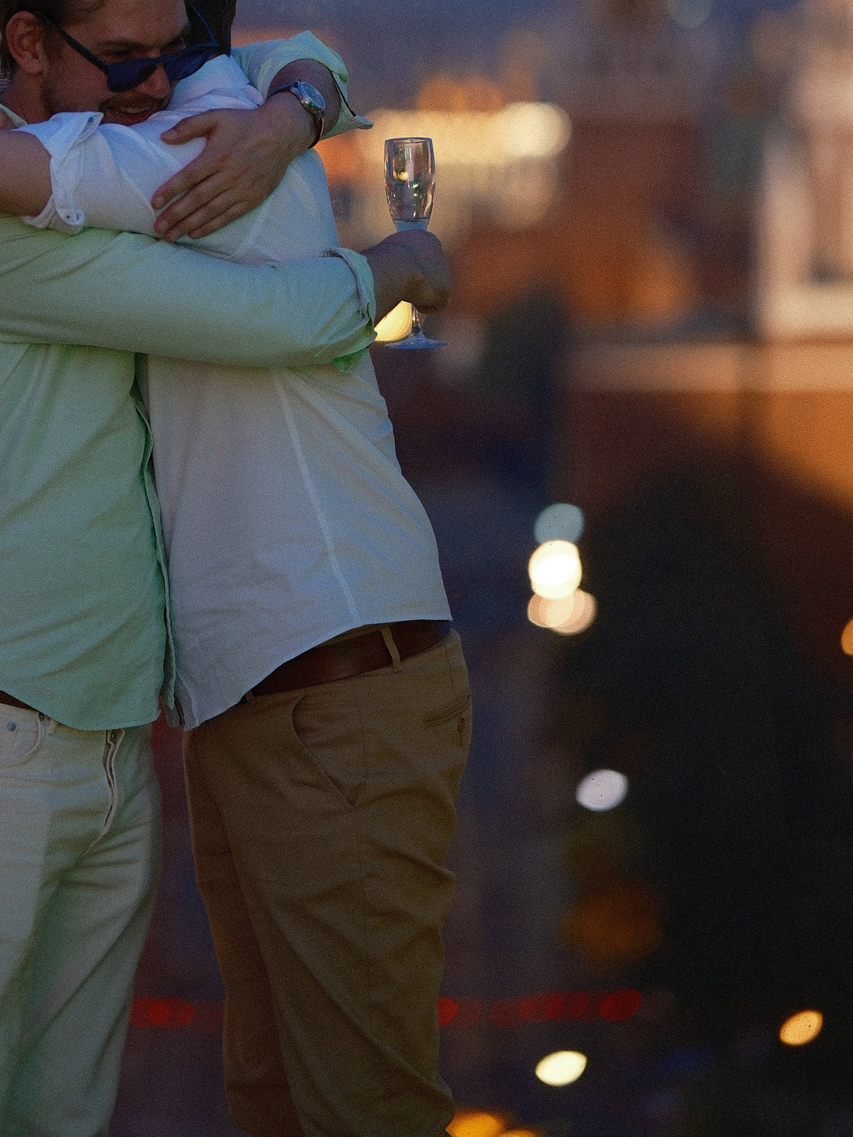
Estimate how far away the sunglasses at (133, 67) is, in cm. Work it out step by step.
Edges: (60, 34), (220, 48)
True size ≈ 16.2 cm
Apparent size = sqrt((220 - 60)^2 + (48 - 34)^2) = 161 px
Focal length ≈ 6850 px
Depth = focal length * true size / apparent size = 6850 * 16.2 / 161 = 689.3 cm
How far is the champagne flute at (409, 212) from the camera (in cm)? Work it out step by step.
Edges: (408, 137), (417, 349)
True size ≈ 21.2 cm
Apparent size = sqrt((417 - 408)^2 + (349 - 137)^2) = 212 px
Depth = focal length * true size / apparent size = 6850 * 21.2 / 212 = 685.0 cm
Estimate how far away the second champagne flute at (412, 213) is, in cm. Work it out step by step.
Edges: (409, 137), (416, 349)
True size ≈ 21.3 cm
Apparent size = sqrt((416 - 409)^2 + (349 - 137)^2) = 212 px
Depth = focal length * true size / apparent size = 6850 * 21.3 / 212 = 688.2 cm
